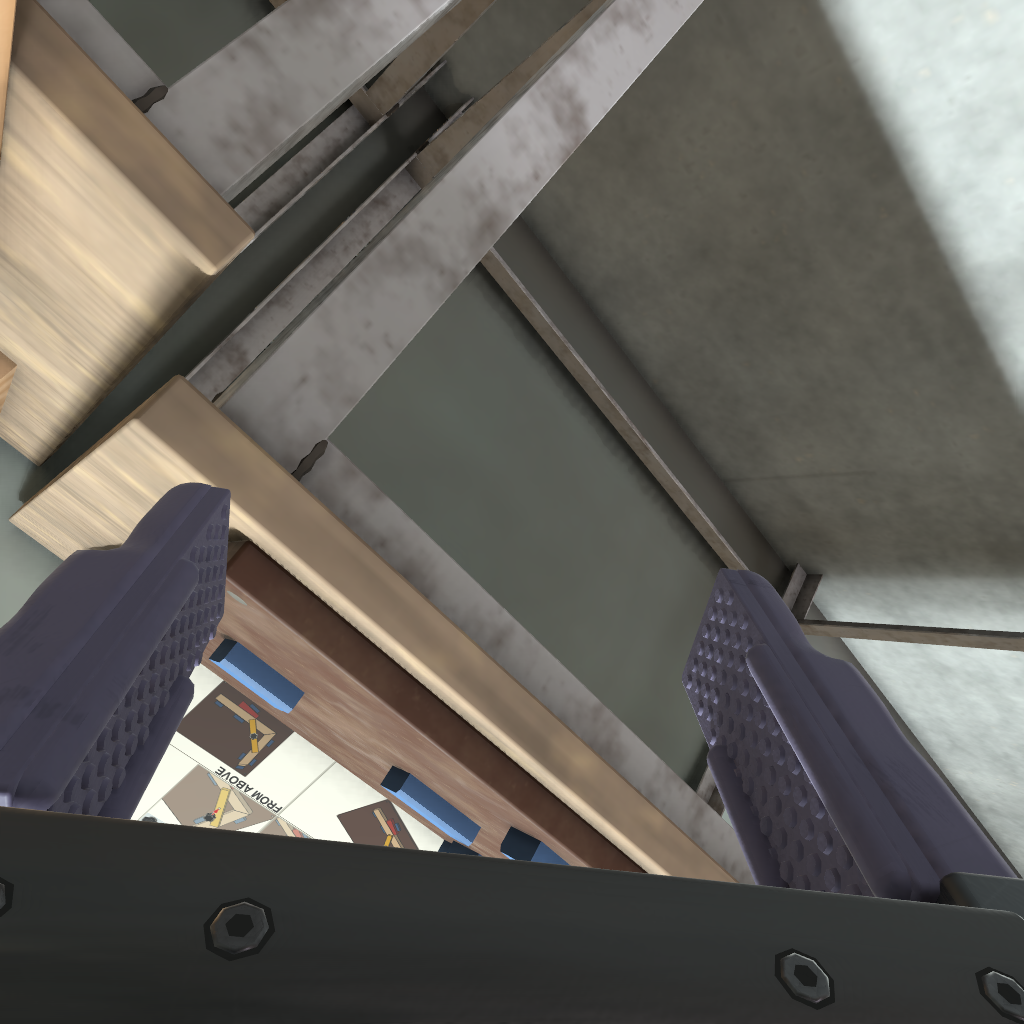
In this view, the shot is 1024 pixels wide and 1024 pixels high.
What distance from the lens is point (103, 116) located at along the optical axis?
0.254 m

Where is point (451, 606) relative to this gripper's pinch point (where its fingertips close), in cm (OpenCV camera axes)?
(-2.1, 2.9, 21.1)

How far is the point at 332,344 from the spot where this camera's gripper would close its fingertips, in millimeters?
211

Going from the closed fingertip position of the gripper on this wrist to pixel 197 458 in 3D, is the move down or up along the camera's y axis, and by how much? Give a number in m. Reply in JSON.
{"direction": "up", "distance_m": 0.034}

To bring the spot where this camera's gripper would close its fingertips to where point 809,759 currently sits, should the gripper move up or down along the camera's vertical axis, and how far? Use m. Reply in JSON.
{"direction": "down", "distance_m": 0.019}

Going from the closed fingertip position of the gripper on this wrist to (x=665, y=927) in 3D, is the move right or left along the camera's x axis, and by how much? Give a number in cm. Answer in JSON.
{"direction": "right", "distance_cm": 2.0}

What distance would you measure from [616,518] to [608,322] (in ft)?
1.104

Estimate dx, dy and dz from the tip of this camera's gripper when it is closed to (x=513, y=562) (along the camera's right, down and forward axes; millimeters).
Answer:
(10, 62, 1023)

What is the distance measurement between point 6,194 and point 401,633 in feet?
0.799

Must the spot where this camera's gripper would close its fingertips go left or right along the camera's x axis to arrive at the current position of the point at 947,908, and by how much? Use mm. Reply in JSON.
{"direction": "right", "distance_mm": 47}

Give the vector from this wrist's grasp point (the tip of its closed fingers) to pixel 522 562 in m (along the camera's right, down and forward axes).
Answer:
(0.024, 0.063, 1.033)

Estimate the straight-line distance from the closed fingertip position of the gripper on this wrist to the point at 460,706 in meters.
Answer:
0.194

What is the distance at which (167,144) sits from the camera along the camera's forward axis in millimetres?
266

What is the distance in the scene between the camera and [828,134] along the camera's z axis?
34.65 inches

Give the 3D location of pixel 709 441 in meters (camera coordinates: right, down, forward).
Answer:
(0.366, -0.131, 1.413)

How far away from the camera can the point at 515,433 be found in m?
1.193

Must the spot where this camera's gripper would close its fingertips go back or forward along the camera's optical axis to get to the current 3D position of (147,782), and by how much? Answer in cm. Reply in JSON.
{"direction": "back", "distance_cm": 4.5}

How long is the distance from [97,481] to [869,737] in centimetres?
36.4

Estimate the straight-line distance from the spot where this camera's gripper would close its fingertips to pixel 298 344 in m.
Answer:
0.207

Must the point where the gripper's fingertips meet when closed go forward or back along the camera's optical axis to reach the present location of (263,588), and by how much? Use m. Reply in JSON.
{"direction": "forward", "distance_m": 0.144}
